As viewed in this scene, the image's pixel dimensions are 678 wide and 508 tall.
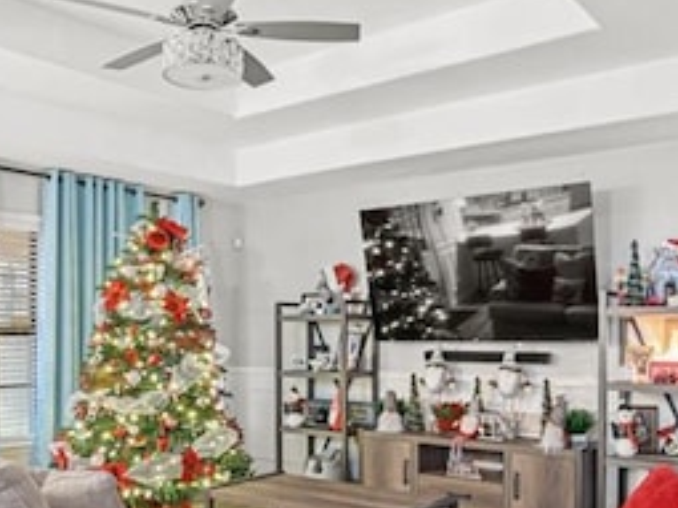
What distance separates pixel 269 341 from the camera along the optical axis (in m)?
7.10

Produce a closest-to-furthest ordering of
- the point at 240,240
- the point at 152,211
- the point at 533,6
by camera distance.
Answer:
the point at 533,6, the point at 152,211, the point at 240,240

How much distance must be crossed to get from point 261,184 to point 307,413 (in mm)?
1776

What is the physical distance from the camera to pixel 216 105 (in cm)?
547

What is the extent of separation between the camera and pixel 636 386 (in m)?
4.84

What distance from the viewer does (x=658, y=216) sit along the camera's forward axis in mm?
5201

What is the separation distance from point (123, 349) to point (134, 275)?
0.43 m

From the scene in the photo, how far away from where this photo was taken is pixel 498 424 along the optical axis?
18.1ft

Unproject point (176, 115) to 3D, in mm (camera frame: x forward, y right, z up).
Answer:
(5455, -1007, 837)

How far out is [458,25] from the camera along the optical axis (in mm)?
4454

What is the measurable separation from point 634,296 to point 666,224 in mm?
513

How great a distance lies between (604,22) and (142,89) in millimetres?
2571

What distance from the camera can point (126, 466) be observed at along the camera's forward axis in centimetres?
457

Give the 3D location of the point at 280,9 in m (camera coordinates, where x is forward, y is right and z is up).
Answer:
(4.40, -0.29, 1.19)

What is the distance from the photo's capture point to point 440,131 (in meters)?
5.31

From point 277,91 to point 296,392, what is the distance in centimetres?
255

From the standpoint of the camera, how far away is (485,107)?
201 inches

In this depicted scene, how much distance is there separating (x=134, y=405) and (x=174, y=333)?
0.48m

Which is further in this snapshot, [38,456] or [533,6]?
[38,456]

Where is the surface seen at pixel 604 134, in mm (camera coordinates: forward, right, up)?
(4881, 1494, 654)

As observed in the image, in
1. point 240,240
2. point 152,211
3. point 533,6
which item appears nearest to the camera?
point 533,6

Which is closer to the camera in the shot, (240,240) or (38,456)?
(38,456)

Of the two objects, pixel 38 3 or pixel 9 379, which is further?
pixel 9 379
